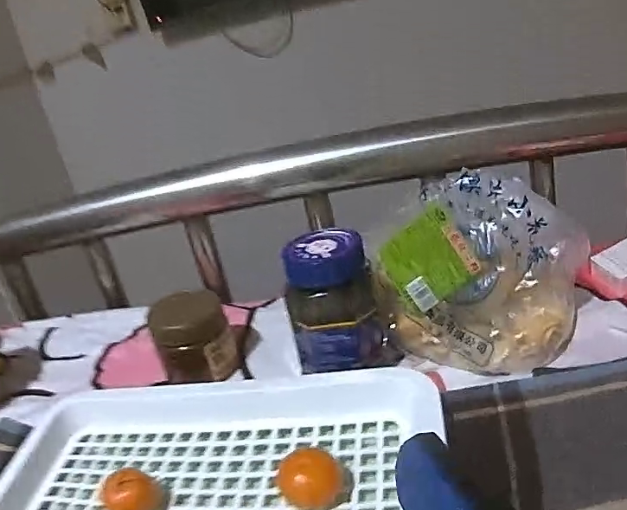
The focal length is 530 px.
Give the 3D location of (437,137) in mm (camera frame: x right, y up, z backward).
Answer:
(135, 122, -546)

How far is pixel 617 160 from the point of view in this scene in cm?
151.4

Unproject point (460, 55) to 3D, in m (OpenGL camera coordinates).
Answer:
(0.466, 0.582, -1.480)

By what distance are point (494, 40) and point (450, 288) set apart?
4.318 feet

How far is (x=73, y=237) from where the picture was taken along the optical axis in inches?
24.37

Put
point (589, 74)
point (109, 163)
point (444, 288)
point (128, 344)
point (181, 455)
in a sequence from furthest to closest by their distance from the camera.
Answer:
point (109, 163), point (589, 74), point (128, 344), point (444, 288), point (181, 455)

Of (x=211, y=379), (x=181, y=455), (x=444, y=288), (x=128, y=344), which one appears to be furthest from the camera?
(x=128, y=344)

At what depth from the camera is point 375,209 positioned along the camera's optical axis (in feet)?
5.511

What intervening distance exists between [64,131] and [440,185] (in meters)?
1.617

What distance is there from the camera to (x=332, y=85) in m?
1.554

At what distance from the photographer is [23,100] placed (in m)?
1.511

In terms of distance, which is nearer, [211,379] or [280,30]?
[211,379]

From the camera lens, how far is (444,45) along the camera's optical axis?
1471mm

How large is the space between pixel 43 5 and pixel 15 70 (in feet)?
0.796

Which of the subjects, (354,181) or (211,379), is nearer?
(211,379)

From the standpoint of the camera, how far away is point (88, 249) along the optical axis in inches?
25.20

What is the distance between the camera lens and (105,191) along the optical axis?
0.613 meters

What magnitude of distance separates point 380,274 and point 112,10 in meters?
1.426

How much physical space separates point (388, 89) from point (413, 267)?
49.05 inches

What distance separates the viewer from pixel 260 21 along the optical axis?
4.854 feet

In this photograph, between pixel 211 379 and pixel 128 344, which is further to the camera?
pixel 128 344

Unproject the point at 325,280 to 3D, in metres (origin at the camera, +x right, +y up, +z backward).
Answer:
(0.009, -0.019, -0.386)

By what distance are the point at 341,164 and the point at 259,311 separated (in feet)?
0.591
